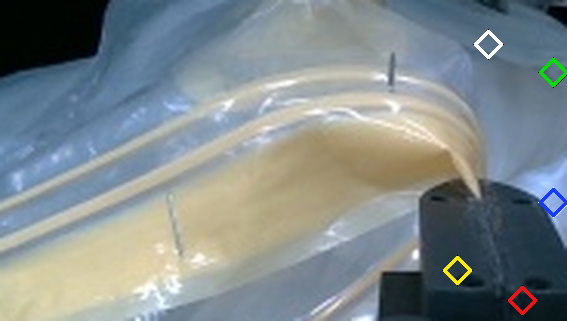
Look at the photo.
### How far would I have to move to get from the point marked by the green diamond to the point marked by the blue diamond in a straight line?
~7 cm

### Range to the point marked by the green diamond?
The point marked by the green diamond sits about 21 cm away.

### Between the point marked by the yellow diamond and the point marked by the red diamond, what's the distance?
The distance is about 1 cm.

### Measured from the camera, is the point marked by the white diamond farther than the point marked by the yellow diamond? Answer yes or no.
Yes

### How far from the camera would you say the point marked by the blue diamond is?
Estimated at 16 cm.

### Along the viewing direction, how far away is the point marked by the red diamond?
The point marked by the red diamond sits about 8 cm away.

